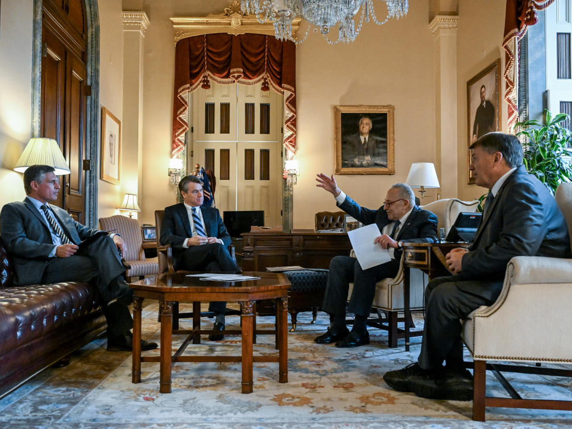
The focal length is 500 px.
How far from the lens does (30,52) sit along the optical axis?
181 inches

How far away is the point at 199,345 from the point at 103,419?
1408 millimetres

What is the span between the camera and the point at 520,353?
2.04 metres

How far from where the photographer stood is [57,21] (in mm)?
5256

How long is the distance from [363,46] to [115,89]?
4051 millimetres

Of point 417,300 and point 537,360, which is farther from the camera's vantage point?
point 417,300

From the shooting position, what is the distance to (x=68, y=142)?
5600mm

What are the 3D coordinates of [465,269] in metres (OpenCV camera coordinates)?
(0.82, 0.25, 2.27)

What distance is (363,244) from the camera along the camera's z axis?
11.3 feet

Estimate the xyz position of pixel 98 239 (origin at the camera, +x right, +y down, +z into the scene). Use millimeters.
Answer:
(-1225, 164, 3236)

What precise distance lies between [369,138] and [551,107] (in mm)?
3061

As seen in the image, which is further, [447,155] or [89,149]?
[447,155]

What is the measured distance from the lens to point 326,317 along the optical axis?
485 centimetres

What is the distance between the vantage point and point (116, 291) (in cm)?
318

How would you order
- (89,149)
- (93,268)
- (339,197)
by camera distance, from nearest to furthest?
(93,268) → (339,197) → (89,149)

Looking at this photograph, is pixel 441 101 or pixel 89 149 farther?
pixel 441 101

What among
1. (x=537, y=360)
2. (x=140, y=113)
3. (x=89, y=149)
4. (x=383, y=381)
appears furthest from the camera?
(x=140, y=113)

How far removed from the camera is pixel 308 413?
2.07 m

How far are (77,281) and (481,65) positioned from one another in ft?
20.5

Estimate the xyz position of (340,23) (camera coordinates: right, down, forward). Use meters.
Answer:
(0.56, -1.97, 5.14)

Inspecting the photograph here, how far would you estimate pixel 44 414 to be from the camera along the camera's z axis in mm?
2034

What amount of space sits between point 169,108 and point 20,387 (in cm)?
627

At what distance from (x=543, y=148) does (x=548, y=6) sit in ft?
6.12
